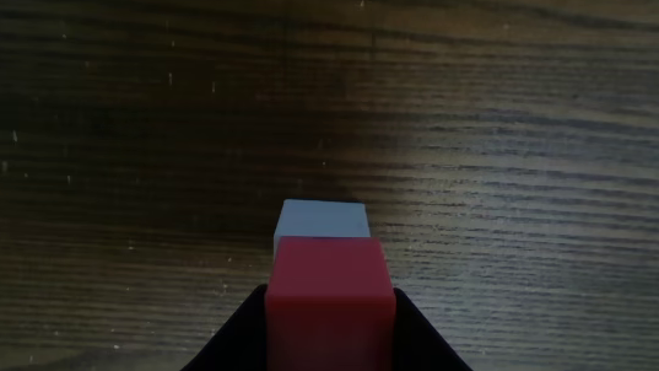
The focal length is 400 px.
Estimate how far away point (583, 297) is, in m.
0.136
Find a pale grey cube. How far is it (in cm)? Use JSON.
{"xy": [323, 219], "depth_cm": 11.5}
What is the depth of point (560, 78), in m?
0.117
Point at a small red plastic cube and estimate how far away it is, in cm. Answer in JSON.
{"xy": [329, 318], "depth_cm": 7.7}
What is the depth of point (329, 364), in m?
0.079
